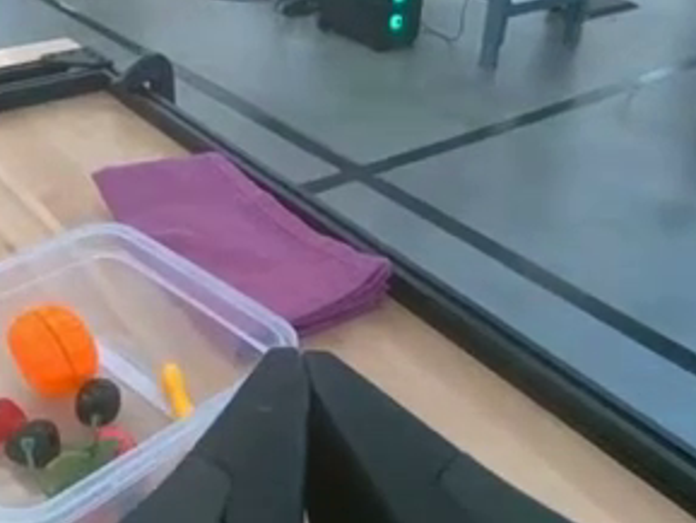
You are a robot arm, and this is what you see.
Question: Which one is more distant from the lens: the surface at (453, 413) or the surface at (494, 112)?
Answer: The surface at (494, 112).

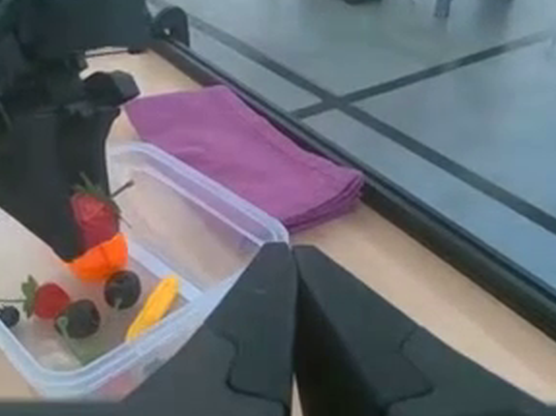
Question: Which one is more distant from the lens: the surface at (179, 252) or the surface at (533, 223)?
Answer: The surface at (533, 223).

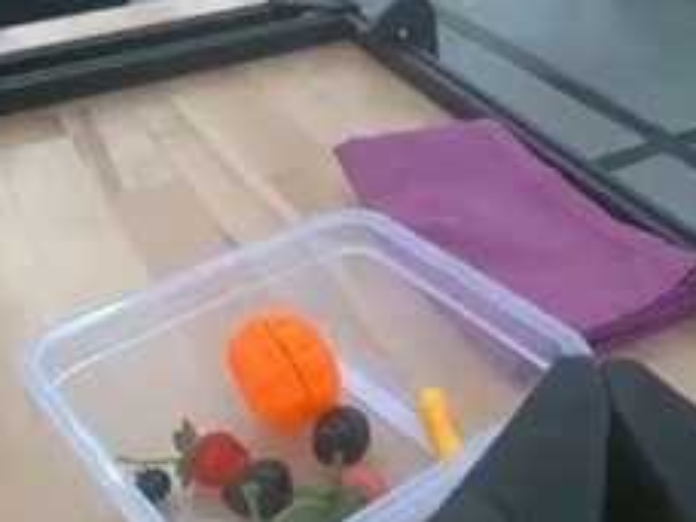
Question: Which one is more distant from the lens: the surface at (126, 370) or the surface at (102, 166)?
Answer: The surface at (102, 166).

